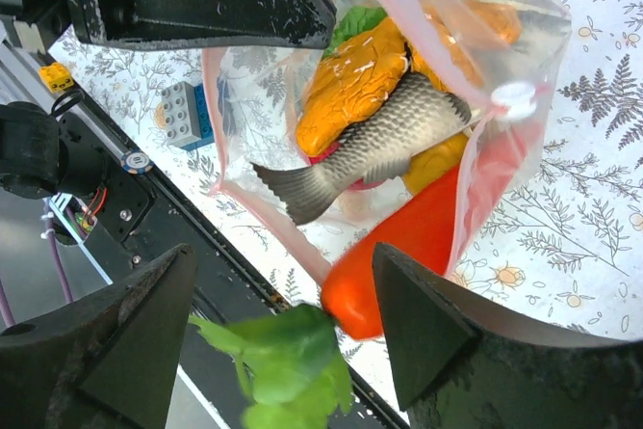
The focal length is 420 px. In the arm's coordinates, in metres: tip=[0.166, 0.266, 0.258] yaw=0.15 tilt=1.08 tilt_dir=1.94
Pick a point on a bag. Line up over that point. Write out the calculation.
Bag: at (276, 76)
Spot straight below the gripper: (395, 262)
Offset right in the picture ≈ -0.114 m
Offset up in the picture ≈ 0.199 m
Picture right, in the arm's axes = (cos(yaw), sin(yaw)) = (cos(0.15), sin(0.15)) = (0.989, 0.149)
Picture up, in the arm's axes = (-sin(yaw), cos(yaw)) = (-0.149, 0.989)
Move = offset right * picture right + offset up * picture up = -0.114 * (0.989, 0.149) + 0.199 * (-0.149, 0.989) = (-0.142, 0.180) m
Goal = tip + move = (0.166, 0.266) + (-0.142, 0.180) = (0.024, 0.446) m
Distance to move = sqrt((-0.142)^2 + 0.180^2) = 0.229 m
Lined up before the move (within 0.02 m)? 0.229 >= 0.02, so no
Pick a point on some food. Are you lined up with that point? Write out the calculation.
Food: at (424, 115)
Spot straight below the gripper: (395, 262)
Offset right in the picture ≈ 0.045 m
Offset up in the picture ≈ 0.077 m
Picture right, in the arm's axes = (cos(yaw), sin(yaw)) = (cos(0.15), sin(0.15)) = (0.989, 0.149)
Picture up, in the arm's axes = (-sin(yaw), cos(yaw)) = (-0.149, 0.989)
Move = offset right * picture right + offset up * picture up = 0.045 * (0.989, 0.149) + 0.077 * (-0.149, 0.989) = (0.033, 0.083) m
Goal = tip + move = (0.166, 0.266) + (0.033, 0.083) = (0.199, 0.349) m
Distance to move = sqrt(0.033^2 + 0.083^2) = 0.089 m
Lined up (within 0.02 m)? 0.089 >= 0.02, so no
